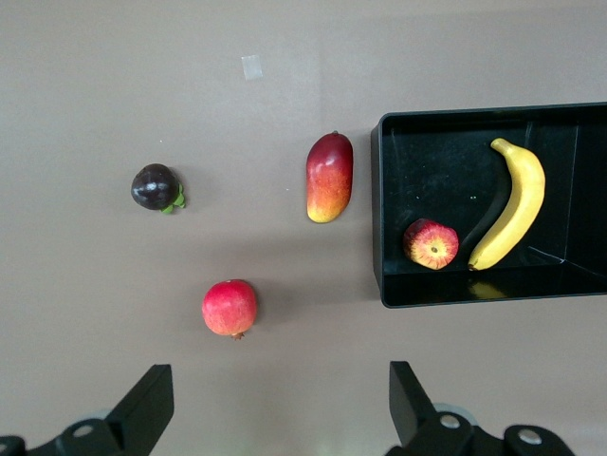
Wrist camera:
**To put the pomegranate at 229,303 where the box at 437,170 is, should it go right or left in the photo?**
Right

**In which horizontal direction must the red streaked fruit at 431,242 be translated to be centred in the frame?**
Left

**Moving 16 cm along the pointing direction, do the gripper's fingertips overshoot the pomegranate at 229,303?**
No

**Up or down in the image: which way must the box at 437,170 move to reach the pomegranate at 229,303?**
Down

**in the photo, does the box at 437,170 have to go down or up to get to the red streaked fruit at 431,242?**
Down

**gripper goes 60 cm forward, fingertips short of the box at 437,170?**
No

